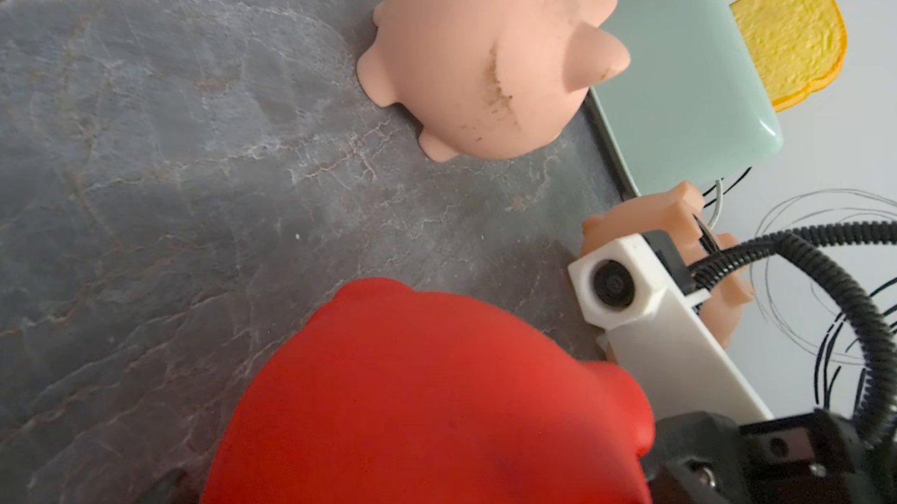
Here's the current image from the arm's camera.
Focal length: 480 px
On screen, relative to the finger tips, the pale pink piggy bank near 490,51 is higher.
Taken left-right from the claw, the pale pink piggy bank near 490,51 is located 3 cm to the right.
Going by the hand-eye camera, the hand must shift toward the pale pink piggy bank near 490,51 up.
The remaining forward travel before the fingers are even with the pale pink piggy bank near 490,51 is 15 cm.
